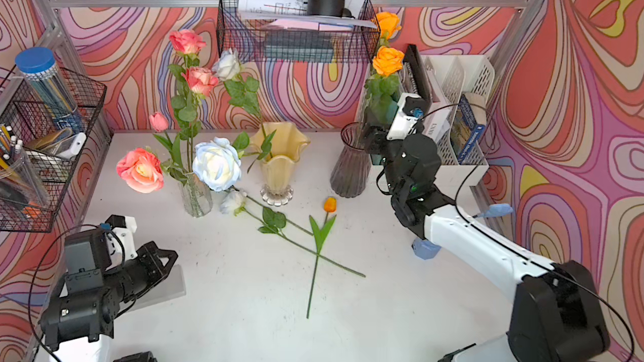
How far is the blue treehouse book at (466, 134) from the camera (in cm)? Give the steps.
Opposite edges: (457, 161), (474, 106)
Physical size ≈ 16.1 cm
Size in the image = sqrt((474 - 457)^2 + (161 - 106)^2) = 58 px
Focal length ≈ 370 px
Distance from the camera = focal length * physical size / size in the image = 370 * 16.1 / 58 = 102.7 cm
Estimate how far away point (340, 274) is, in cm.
91.7
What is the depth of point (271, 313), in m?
0.866
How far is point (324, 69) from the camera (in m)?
1.100
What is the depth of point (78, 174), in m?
1.095
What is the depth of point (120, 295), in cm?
58.0
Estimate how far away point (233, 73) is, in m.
0.803
